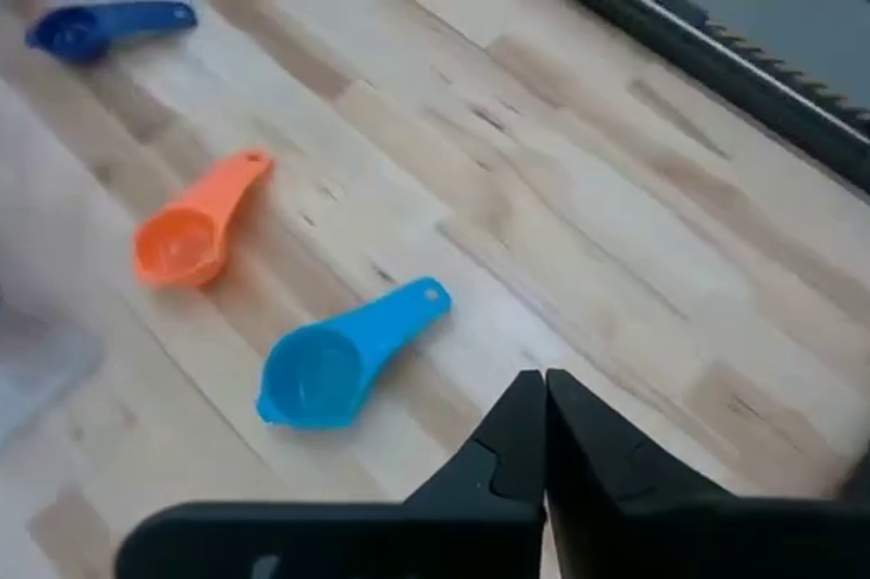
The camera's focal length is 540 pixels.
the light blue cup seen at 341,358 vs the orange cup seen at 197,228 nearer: The light blue cup
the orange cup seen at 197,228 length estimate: 12.2 cm
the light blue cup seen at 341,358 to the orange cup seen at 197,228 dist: 16.0 cm
